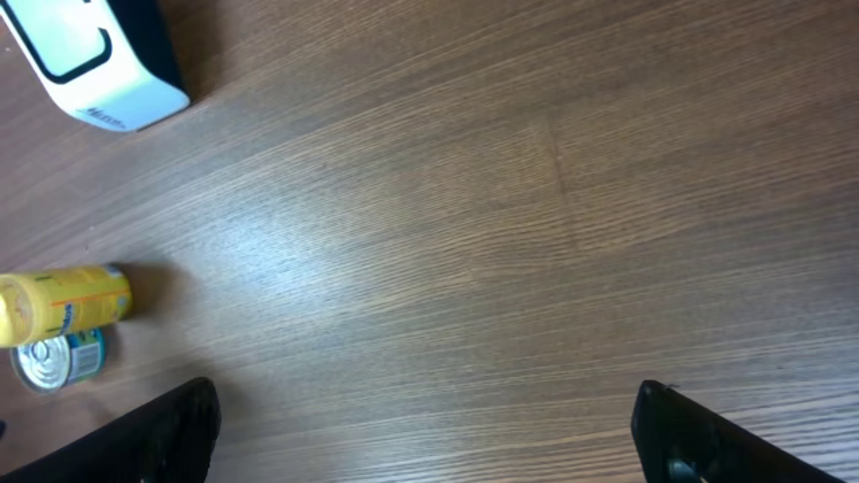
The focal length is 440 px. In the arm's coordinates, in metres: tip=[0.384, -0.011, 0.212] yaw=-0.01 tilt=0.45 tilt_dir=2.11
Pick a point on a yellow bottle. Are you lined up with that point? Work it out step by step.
Yellow bottle: at (58, 302)
Where the gripper would land: (503, 276)
Gap right in the picture ≈ -0.343 m
Gap up in the picture ≈ -0.028 m
Picture right, in the arm's axes = (cos(yaw), sin(yaw)) = (cos(-0.01), sin(-0.01)) = (1.000, -0.010)
Picture up, in the arm's axes = (-sin(yaw), cos(yaw)) = (0.010, 1.000)
Move = gap right × picture right + gap up × picture up = -0.343 × (1.000, -0.010) + (-0.028) × (0.010, 1.000) = (-0.343, -0.025) m
Goal = tip + move = (0.384, -0.011) + (-0.343, -0.025) = (0.041, -0.036) m
Length of the move = √((-0.343)² + (-0.025)²) = 0.344 m
Lined up (within 0.02 m)? 0.344 ≥ 0.02, so no
